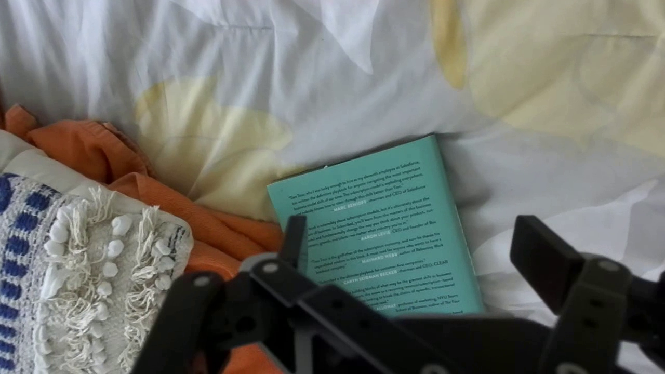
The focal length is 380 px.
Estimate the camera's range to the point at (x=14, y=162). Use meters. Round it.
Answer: 0.37 meters
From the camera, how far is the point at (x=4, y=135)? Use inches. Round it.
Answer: 16 inches
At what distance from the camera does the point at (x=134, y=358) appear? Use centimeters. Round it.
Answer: 36 centimeters
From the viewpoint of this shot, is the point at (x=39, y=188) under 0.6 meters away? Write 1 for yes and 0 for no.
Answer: 1
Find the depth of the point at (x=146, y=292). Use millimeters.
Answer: 324 millimeters
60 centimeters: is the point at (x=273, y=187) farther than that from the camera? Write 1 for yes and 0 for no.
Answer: 0
